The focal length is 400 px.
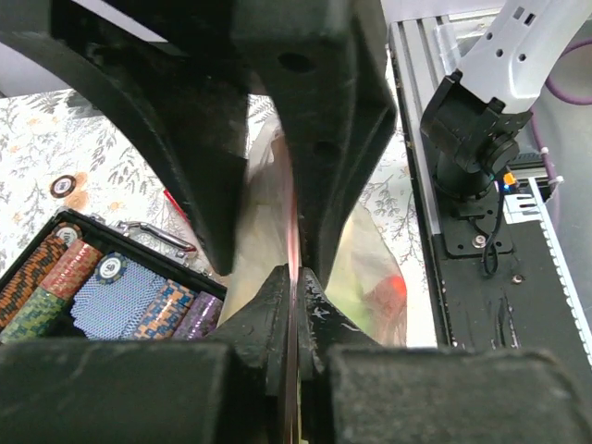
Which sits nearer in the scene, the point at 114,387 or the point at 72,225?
the point at 114,387

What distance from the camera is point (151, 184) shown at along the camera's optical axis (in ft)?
1.853

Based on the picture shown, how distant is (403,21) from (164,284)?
0.542 metres

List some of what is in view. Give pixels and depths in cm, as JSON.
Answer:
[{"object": "pink zipper", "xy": [294, 236], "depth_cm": 13.8}]

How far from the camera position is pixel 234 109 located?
0.155 m

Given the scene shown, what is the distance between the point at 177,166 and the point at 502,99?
12.01 inches

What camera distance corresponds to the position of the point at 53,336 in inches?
18.06

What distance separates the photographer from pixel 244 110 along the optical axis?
0.163 m

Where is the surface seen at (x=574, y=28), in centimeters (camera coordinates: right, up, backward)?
(21.4, 14.9, -30.2)

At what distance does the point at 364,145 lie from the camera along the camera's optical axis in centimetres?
13.9

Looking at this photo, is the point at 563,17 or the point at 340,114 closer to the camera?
the point at 340,114

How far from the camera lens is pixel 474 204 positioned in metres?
0.449

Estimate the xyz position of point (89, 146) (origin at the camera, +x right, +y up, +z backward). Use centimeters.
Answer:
(-32.5, 11.8, -62.5)

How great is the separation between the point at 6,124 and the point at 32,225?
0.805 ft

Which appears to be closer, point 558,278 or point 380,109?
point 380,109

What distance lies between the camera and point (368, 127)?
0.440 feet

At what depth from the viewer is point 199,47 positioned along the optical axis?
4.52 inches

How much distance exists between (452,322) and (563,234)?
0.162 m
